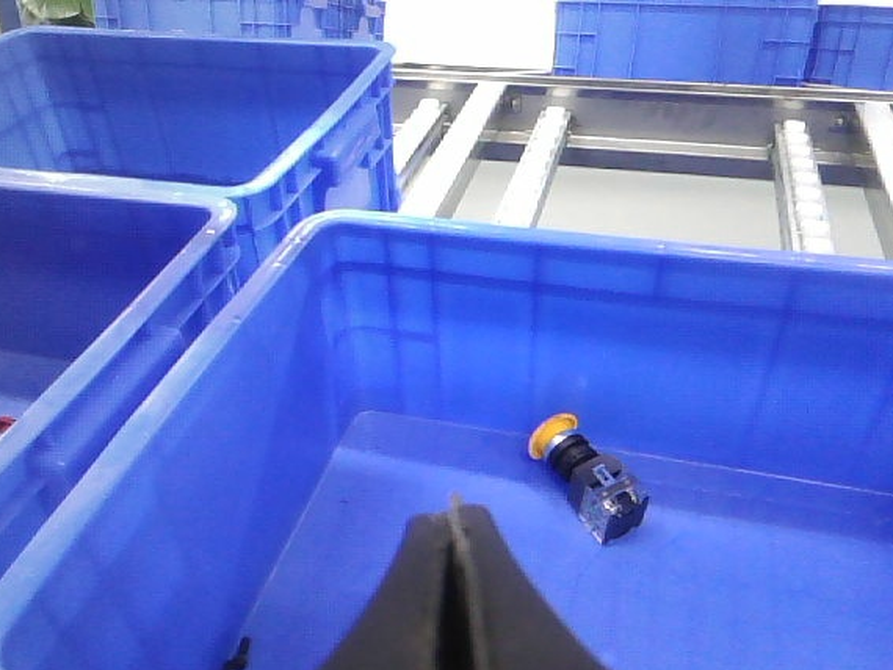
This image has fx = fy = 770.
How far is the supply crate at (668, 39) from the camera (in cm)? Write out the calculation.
Physical size ≈ 41.3 cm
Opposite edges: (556, 42), (810, 42)
Apparent size = 810 − 556 = 254 px
Depth = focal length × physical size / apparent size = 770 × 41.3 / 254 = 125.2 cm
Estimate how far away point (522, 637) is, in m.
0.08
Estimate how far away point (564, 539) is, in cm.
47.1
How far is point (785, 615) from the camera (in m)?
0.42
